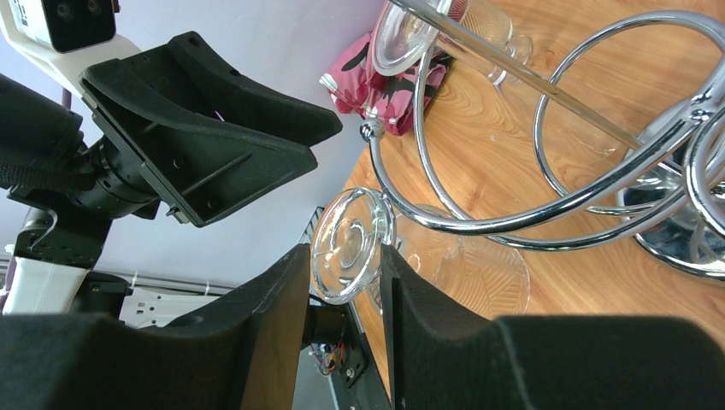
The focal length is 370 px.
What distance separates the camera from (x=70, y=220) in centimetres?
27.7

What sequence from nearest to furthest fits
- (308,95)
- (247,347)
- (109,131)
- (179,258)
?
(247,347) → (109,131) → (308,95) → (179,258)

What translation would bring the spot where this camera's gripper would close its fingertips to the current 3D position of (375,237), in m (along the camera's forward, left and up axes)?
(0.010, -0.013, 0.004)

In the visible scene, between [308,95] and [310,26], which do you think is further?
[308,95]

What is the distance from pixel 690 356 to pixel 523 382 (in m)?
0.015

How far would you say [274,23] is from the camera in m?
0.624

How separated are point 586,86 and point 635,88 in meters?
0.047

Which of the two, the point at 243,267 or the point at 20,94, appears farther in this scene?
the point at 243,267

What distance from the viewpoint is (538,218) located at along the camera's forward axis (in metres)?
0.112

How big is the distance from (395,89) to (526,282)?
374mm

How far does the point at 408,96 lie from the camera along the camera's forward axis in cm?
57.3

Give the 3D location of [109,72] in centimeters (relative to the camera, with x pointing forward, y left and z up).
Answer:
(19.0, 13.0, 6.8)

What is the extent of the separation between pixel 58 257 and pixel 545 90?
14.46 inches

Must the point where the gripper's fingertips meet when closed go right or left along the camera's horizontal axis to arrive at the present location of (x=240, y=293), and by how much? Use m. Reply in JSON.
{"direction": "left", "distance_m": 0.024}

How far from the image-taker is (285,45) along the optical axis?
2.134ft

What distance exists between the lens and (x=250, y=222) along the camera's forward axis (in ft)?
2.758

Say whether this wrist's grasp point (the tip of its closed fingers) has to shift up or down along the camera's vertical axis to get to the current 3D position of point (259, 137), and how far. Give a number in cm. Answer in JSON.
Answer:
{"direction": "up", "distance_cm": 5.4}

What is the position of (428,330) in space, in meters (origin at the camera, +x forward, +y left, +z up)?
(0.064, -0.012, -0.022)

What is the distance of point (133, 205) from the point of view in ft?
0.894

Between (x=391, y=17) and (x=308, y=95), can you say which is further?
(x=308, y=95)

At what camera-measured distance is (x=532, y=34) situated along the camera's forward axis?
0.443 m

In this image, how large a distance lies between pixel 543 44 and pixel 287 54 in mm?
423

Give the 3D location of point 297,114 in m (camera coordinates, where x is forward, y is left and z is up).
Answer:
(0.227, 0.038, 0.055)

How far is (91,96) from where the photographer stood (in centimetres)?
19.0

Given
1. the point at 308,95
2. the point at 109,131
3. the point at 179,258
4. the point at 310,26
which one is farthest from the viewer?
the point at 179,258

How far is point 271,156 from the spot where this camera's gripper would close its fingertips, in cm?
7.7

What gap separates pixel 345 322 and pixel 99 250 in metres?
0.407
